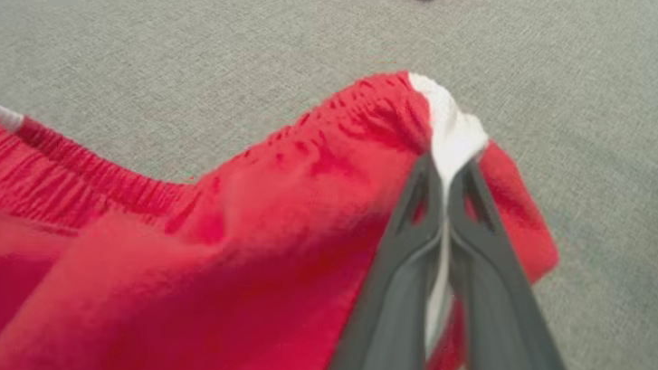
> depth from camera for pixel (10, 47)
No need to be exact.
Around 27 centimetres.
> Give the depth of pixel (214, 94) relative to the camera. No need to be exact.
Around 24 centimetres.
> Going by depth from the camera, is pixel (296, 5) the nearer one relative to pixel (520, 137)?
No.
> Any idea how far pixel (520, 137) is from pixel (296, 5)? No need to be exact.
Around 17 centimetres.
> Pixel (490, 77) — depth? No need to be exact.
Around 25 centimetres.
> Give the depth of pixel (120, 52) relative to the camera. No need to be exact.
Around 26 centimetres.
> If I drew a straight line from pixel (103, 48) to pixel (10, 47), how long would it be? No need to be exact.
Around 5 centimetres.
> Checking: how far is pixel (103, 48) from my camera right now? No need to be exact.
Around 27 centimetres.
